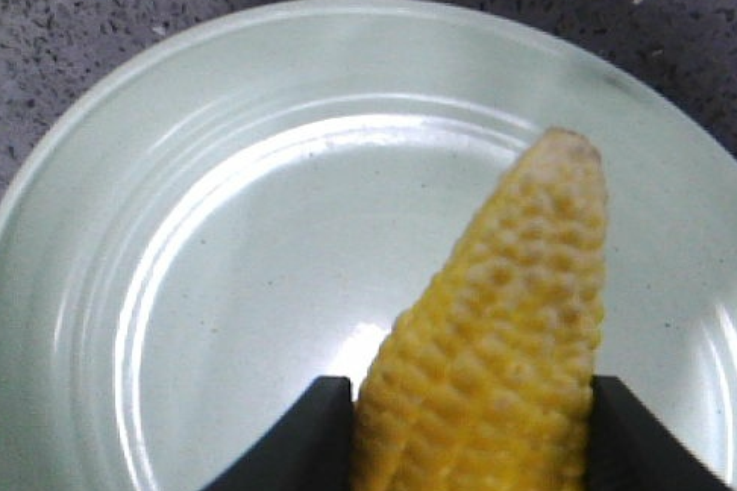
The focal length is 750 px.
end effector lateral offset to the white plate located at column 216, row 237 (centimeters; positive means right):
-5.5
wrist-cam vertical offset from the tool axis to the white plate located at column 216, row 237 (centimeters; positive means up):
1.3
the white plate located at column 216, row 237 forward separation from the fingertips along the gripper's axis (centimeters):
5.5
